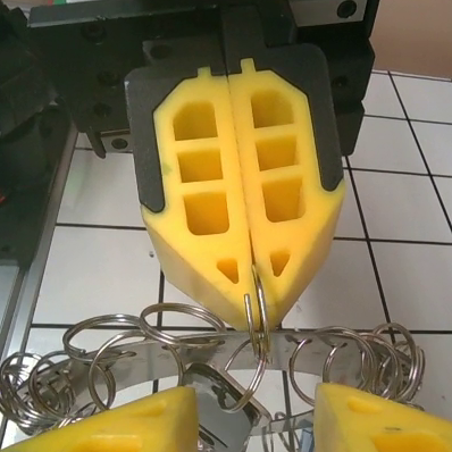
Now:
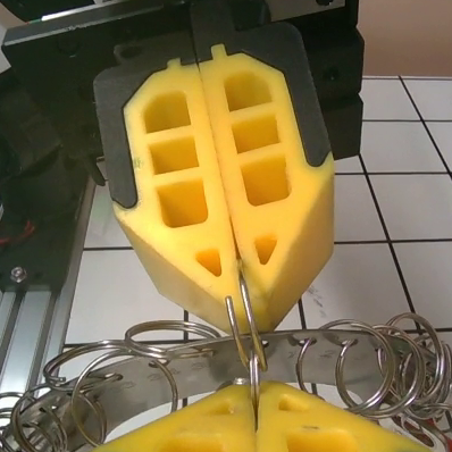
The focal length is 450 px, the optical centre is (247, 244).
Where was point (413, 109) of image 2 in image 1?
[400, 107]
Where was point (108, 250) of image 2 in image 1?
[82, 227]
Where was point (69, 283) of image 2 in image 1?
[39, 259]
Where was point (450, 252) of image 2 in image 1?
[425, 255]
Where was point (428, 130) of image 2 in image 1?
[413, 129]
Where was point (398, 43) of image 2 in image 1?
[390, 37]
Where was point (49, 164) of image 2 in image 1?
[25, 132]
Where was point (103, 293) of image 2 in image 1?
[75, 272]
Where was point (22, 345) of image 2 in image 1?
out of view
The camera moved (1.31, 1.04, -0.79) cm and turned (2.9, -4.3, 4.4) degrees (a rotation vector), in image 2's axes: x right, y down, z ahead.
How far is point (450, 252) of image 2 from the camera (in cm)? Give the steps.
Match in image 1: (425, 255)
Lens distortion: small
With the camera's turn undone = (425, 255) rotated by (-2.9, 4.3, -4.4) degrees = (467, 263)
Disparity in x = 467 - 450 = 17 px
Pixels from centre = 467 - 247 = 220 px
Depth = (focal length * move right - pixels from centre * move ahead) / disparity = (450 * 1.31 - 220 * (-0.79)) / 17 = (589.5 - (-173.8)) / 17 = 763.3 / 17 = 44.9 cm
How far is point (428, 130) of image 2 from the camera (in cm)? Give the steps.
Match in image 1: (413, 129)
Lens distortion: small
With the camera's turn undone = (413, 129) rotated by (-2.9, 4.3, -4.4) degrees = (441, 136)
Disparity in x = 441 - 428 = 13 px
Pixels from centre = 441 - 247 = 194 px
Depth = (focal length * move right - pixels from centre * move ahead) / disparity = (450 * 1.31 - 194 * (-0.79)) / 13 = (589.5 - (-153.26)) / 13 = 742.76 / 13 = 57.1 cm
